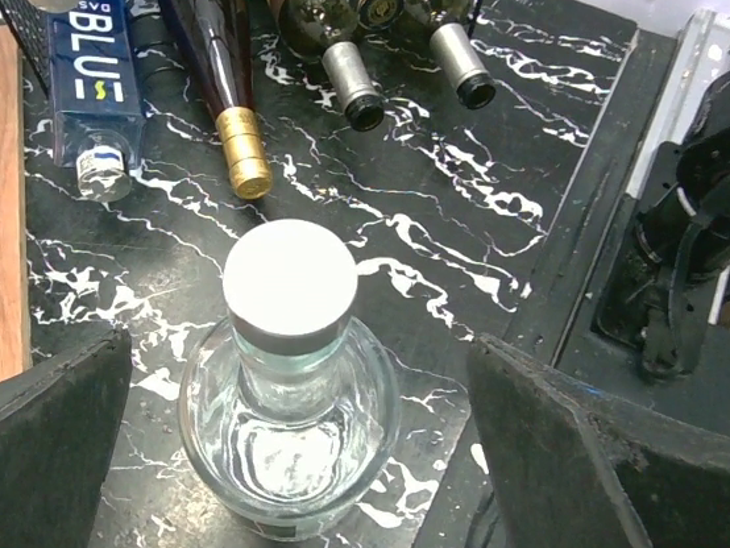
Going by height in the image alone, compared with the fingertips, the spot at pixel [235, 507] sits lower.
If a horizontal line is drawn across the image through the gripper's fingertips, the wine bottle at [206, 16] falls above it.
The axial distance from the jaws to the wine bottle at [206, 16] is 36 centimeters.
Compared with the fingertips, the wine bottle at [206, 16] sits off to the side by 8 centimeters left.
